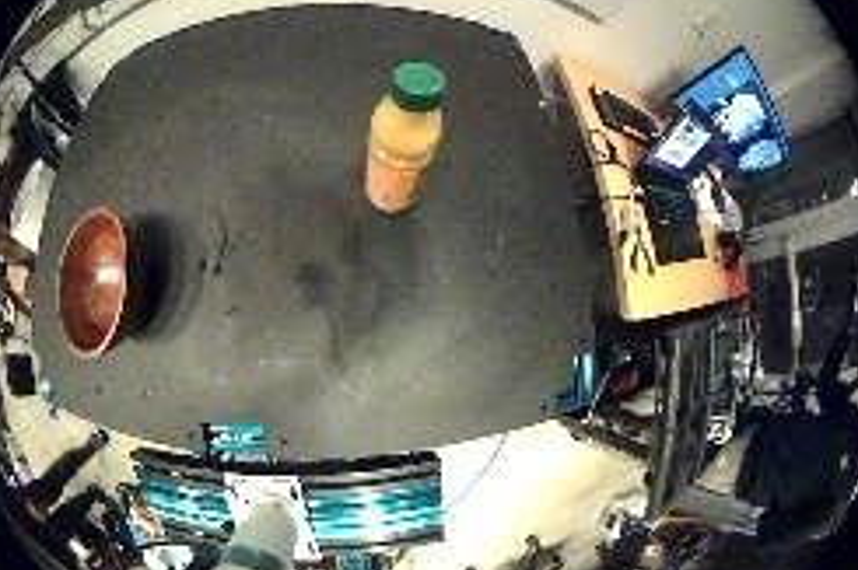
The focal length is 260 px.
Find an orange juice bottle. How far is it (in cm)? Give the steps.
Position in the image: (404, 138)
Opposite edges: (373, 132), (439, 143)
Apparent size = √((439 - 373)² + (143 - 132)²) = 67 px
Actual size ≈ 6.0 cm
Depth = focal length · actual size / apparent size = 260 · 6.0 / 67 = 23.3 cm
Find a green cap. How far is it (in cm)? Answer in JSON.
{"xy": [418, 82], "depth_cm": 17.3}
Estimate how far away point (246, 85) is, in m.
0.38
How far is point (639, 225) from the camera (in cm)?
51.6
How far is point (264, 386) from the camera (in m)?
0.29
